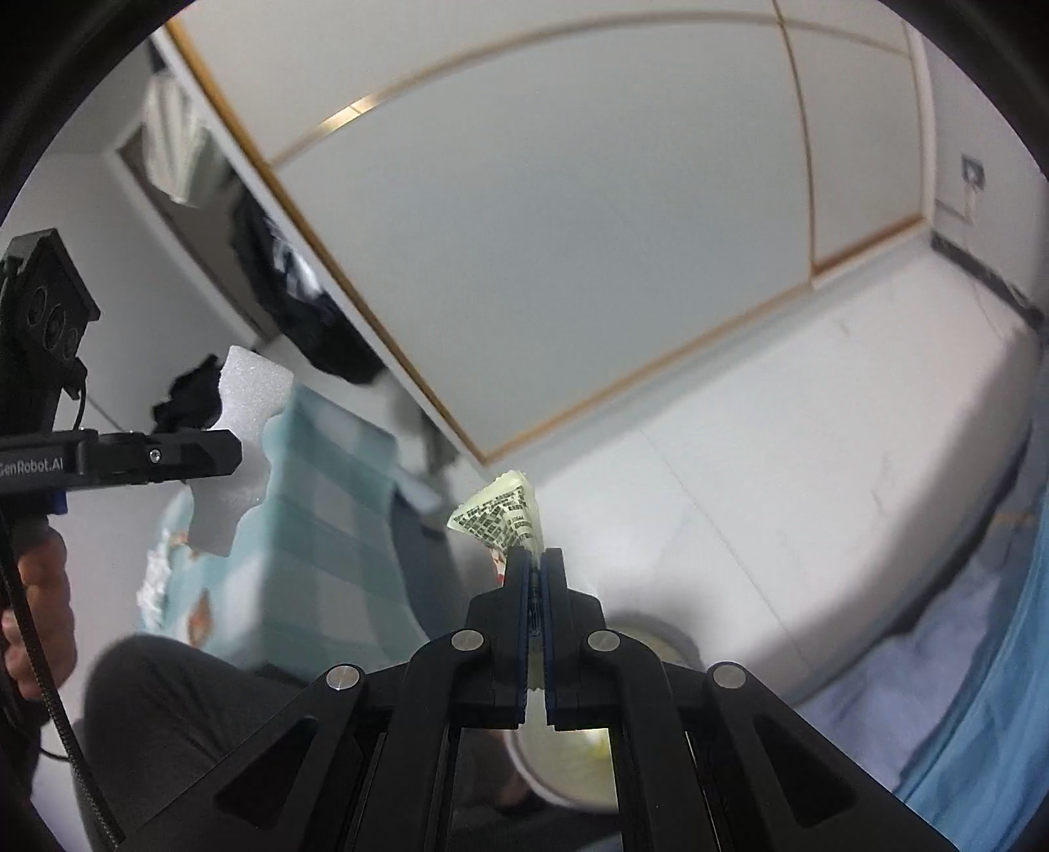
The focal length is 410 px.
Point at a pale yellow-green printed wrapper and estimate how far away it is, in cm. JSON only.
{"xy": [502, 515], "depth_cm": 13.7}
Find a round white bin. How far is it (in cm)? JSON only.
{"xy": [570, 770], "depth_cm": 35.9}
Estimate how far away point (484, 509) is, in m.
0.14
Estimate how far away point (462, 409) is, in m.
0.61
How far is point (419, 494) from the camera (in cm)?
65.4
